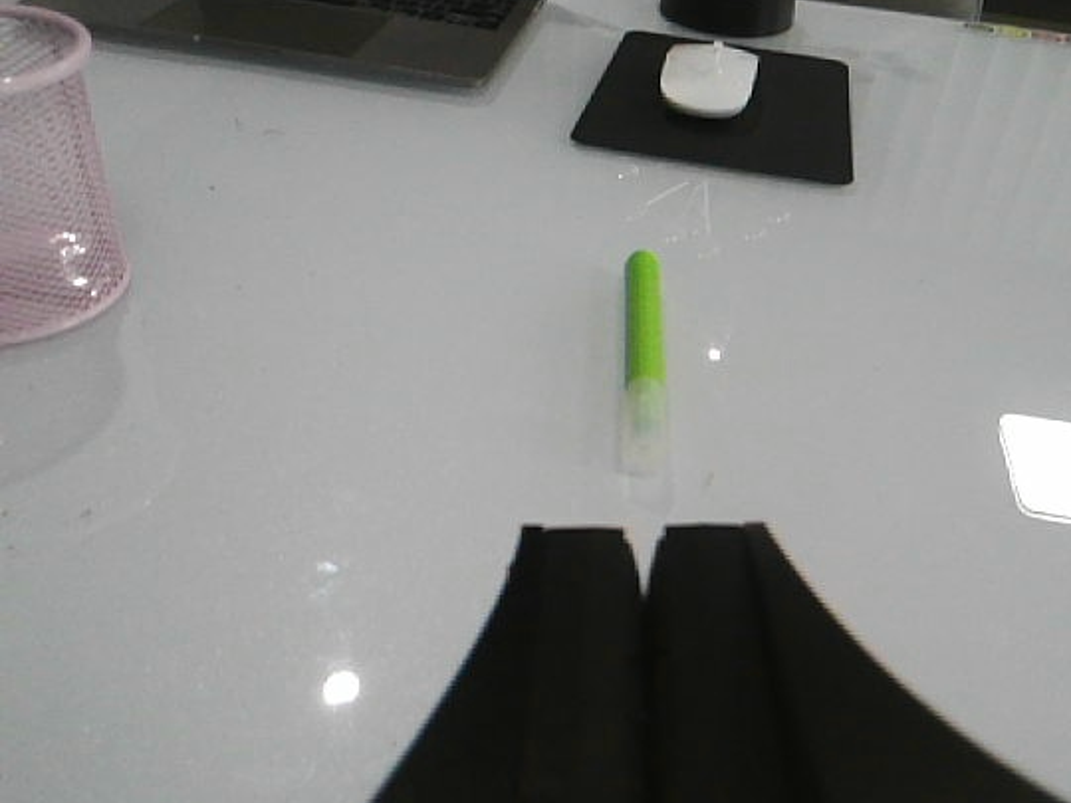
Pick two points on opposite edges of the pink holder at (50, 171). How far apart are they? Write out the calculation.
Real size ≈ 11.8 cm
Opposite edges: (64, 16), (64, 330)
Size in the image = 330 - 16 = 314 px
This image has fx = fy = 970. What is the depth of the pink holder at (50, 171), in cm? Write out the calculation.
Depth = focal length × real size / size in the image = 970 × 11.8 / 314 = 36.5 cm
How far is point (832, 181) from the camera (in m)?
0.557
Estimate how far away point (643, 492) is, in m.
0.339
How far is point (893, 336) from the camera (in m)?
0.434
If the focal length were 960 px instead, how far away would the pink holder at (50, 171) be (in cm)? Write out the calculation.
Depth = focal length × real size / size in the image = 960 × 11.8 / 314 = 36.1 cm
